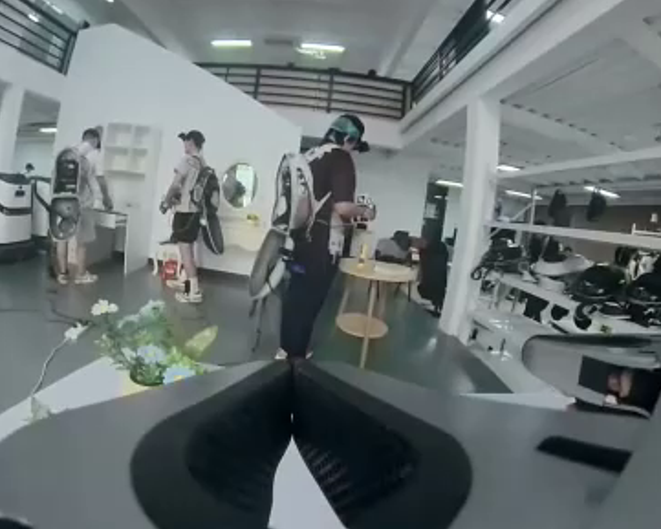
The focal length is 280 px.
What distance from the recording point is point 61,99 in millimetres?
3048

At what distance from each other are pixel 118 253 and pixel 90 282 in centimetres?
143.5

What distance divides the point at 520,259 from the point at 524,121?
2.401 meters

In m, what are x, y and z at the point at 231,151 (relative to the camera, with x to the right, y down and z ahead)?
(-1.491, -1.727, 3.812)

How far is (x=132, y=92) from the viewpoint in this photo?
3.275m

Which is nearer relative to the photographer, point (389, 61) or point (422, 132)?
point (422, 132)

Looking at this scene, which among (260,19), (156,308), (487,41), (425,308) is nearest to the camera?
(156,308)

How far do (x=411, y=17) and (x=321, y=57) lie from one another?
3.893 meters

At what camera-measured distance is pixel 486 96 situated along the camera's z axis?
2.765m

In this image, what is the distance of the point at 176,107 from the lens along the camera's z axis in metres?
3.486

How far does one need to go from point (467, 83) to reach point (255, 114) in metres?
3.074

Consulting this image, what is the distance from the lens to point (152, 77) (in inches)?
129.81

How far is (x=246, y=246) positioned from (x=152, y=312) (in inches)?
154.03

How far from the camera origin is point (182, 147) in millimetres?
3631

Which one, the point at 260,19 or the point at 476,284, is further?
the point at 260,19

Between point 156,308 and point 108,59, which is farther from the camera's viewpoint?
point 108,59

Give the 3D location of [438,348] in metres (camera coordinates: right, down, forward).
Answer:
(1.221, 0.960, 3.094)

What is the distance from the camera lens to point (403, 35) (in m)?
6.474

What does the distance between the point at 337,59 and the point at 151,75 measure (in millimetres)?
7739

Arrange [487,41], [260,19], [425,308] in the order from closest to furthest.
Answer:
[487,41], [425,308], [260,19]

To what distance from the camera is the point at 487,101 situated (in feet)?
9.430

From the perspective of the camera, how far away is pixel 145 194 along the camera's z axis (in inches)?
139.21

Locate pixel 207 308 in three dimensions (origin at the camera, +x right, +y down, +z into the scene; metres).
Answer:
(-1.367, 0.525, 2.951)
